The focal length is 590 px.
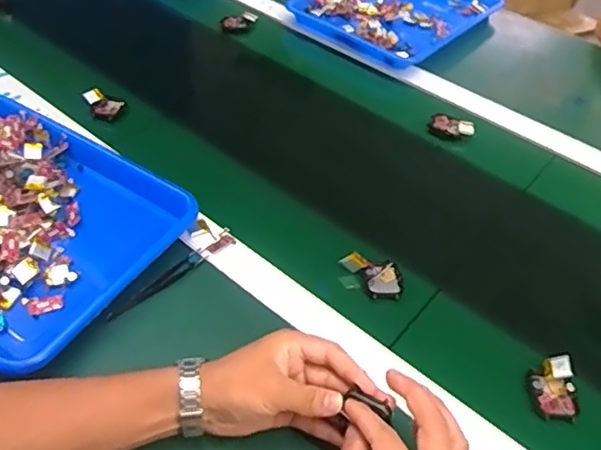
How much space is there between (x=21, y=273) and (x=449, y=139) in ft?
1.757

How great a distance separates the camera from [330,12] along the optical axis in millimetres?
944

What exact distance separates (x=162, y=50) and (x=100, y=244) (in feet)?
4.125

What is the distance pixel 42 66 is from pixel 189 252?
134.2 cm

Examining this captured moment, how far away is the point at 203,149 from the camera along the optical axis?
0.736m

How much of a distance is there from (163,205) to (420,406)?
32.3 centimetres

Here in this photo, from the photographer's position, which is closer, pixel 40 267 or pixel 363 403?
pixel 363 403

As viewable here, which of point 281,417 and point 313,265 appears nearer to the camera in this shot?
point 281,417

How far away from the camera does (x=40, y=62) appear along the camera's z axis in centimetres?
165.1

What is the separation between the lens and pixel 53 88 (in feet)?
5.694

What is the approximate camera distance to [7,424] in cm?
39.6

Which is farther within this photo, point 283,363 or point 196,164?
point 196,164

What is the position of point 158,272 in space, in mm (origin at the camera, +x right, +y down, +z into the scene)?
(-137, 46, 559)

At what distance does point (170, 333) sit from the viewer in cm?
54.2

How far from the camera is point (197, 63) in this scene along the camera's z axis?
1.729 meters

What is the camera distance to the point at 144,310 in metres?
0.545

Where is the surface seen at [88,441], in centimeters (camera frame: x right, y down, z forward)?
(-15.1, 15.5, 41.3)

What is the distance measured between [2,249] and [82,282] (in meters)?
0.079

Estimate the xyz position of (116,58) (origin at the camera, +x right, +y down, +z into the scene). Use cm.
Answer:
(-55.2, -49.9, 171.8)

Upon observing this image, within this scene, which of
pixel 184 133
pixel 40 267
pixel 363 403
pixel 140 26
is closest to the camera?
pixel 363 403

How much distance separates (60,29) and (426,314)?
1.414 metres

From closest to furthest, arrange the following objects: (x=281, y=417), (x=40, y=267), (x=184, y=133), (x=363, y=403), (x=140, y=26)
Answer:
(x=363, y=403)
(x=281, y=417)
(x=40, y=267)
(x=184, y=133)
(x=140, y=26)

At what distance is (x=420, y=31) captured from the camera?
3.082 feet
